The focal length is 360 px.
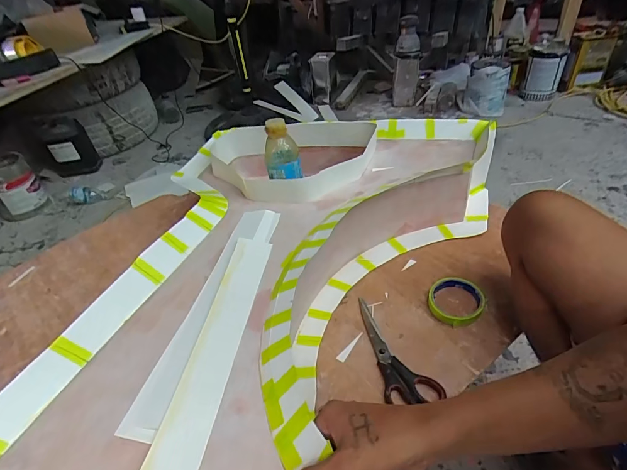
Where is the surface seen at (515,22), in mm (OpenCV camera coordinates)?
(1163, -1222, 2053)

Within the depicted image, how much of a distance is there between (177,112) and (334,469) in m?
2.047

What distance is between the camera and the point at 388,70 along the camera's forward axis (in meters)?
2.155

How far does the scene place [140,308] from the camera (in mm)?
484

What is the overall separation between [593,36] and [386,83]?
0.986m

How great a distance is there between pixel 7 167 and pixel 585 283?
1752mm

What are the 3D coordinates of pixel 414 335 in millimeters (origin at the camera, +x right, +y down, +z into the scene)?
(160, 160, 569)

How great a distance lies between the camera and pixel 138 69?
182.5cm

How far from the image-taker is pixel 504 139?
1.413 m

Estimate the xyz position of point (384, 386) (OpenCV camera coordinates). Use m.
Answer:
(0.101, 0.215, 0.510)

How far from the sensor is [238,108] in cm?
190.5

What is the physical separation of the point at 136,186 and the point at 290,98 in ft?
3.000

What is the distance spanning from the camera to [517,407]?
11.20 inches

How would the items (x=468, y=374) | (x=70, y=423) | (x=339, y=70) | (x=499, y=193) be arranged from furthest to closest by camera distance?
(x=339, y=70) > (x=499, y=193) > (x=468, y=374) > (x=70, y=423)

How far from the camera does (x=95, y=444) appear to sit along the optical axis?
36.0 cm

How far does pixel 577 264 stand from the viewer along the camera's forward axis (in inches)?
17.65

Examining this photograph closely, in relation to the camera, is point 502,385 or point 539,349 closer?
point 502,385

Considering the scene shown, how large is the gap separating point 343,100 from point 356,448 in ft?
5.903

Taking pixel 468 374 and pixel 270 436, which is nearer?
pixel 270 436

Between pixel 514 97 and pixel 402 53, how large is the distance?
576 millimetres

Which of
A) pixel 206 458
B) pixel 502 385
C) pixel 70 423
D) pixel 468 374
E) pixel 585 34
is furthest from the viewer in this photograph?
pixel 585 34

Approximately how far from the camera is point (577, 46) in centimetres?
159.3

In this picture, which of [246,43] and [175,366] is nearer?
[175,366]
